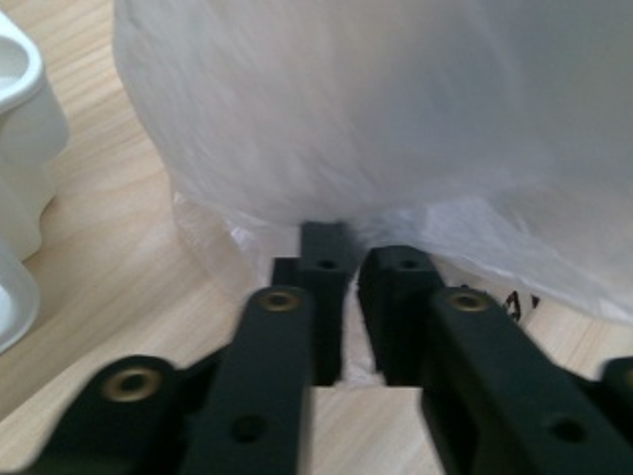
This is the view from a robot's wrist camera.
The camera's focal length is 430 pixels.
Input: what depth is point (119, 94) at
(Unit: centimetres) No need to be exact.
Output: approximately 19 cm
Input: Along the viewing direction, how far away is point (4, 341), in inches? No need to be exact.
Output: approximately 5 in
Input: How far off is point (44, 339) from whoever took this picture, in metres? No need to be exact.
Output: approximately 0.14 m
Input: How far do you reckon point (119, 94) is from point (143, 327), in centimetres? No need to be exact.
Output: approximately 10 cm
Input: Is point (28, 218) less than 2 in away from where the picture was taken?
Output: no
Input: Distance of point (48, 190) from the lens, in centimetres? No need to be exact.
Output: approximately 15 cm
